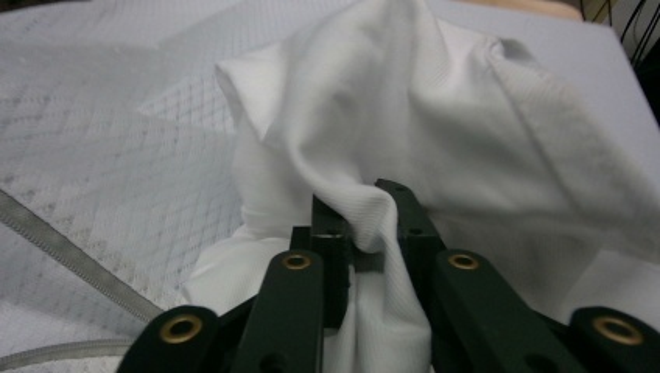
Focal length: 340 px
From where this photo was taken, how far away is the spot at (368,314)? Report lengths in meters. 0.076
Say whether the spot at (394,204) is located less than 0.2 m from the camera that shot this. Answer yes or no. Yes
